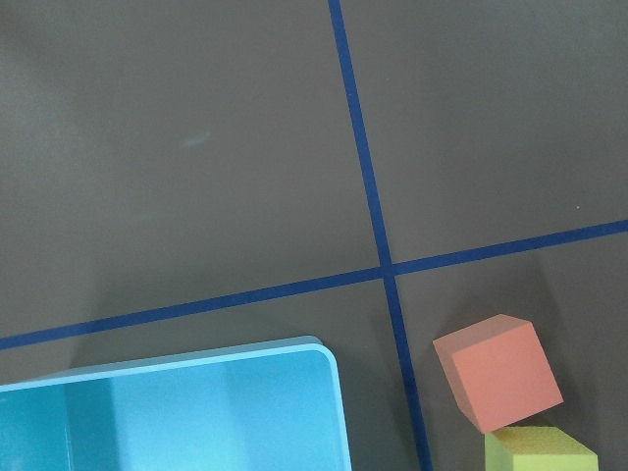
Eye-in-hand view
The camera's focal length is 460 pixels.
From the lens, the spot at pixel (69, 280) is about 39.8 centimetres away.
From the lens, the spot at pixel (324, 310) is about 39.1 centimetres away.
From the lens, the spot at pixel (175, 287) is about 39.5 centimetres away.
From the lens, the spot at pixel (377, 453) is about 38.3 centimetres away.
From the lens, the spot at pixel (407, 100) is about 39.9 centimetres away.
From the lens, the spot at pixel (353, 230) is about 39.4 centimetres away.
